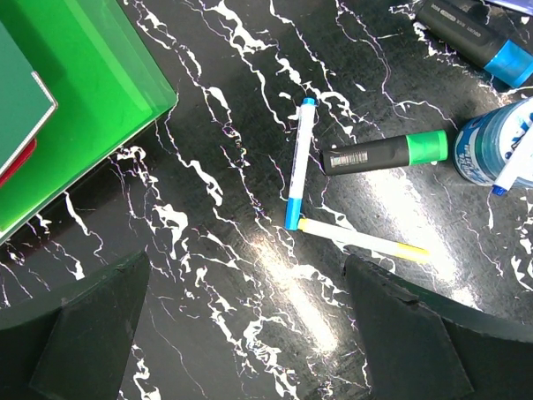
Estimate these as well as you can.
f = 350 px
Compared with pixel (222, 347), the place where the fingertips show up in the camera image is higher.
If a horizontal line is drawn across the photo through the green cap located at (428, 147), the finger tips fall below it.
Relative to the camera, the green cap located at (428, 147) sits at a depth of 11.6 inches.
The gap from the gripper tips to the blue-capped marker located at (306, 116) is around 8.1 inches.
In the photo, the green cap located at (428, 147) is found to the right of the gripper.
